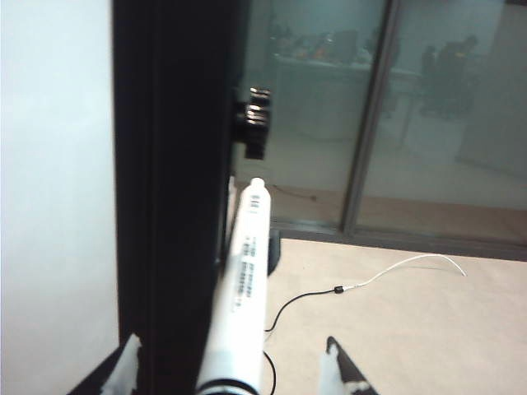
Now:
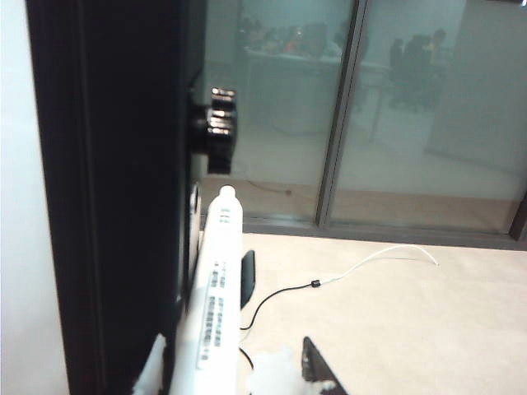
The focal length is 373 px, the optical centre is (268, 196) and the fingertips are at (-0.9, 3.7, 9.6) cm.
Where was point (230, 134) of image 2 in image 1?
[265, 125]
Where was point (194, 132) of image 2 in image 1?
[235, 123]
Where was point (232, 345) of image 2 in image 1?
[260, 300]
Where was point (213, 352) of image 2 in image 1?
[245, 301]
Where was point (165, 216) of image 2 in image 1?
[208, 189]
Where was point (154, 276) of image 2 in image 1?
[197, 238]
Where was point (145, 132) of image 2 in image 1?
[196, 119]
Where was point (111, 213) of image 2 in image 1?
[166, 185]
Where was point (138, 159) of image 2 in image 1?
[190, 141]
